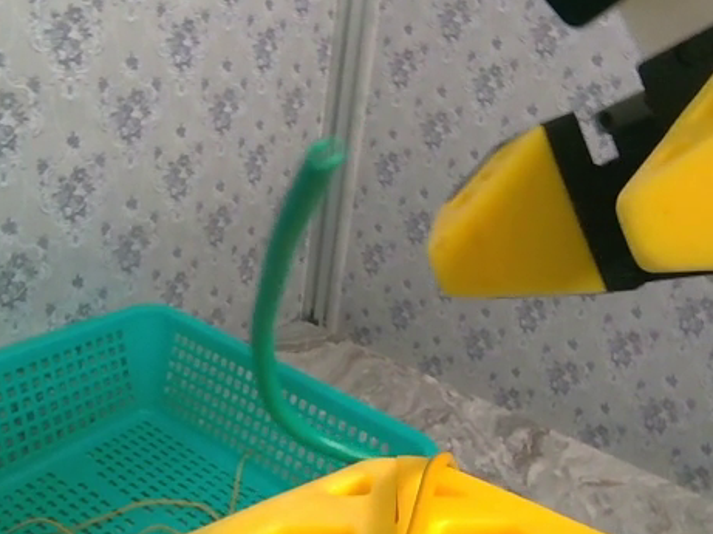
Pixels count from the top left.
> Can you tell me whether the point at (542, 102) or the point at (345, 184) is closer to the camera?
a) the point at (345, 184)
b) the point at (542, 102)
b
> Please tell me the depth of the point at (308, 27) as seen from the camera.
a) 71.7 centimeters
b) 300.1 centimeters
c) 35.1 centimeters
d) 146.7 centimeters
a
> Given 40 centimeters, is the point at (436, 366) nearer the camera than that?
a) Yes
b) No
b
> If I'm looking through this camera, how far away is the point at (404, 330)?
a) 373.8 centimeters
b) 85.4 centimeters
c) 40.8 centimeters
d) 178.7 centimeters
b
